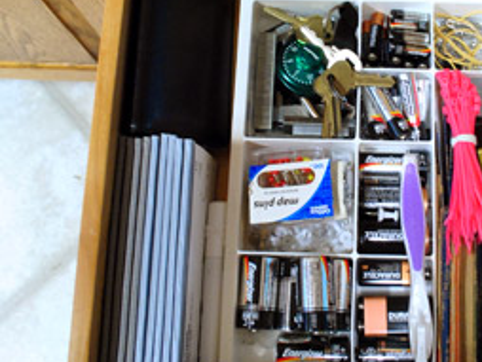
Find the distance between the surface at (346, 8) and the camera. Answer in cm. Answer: 82.0
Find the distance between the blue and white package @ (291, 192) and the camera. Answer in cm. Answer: 76.9
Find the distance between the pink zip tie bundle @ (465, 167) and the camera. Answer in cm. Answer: 76.8
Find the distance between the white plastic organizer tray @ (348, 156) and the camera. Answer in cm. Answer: 81.3
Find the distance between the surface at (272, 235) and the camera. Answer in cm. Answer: 79.4
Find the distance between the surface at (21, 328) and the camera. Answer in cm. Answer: 110.9
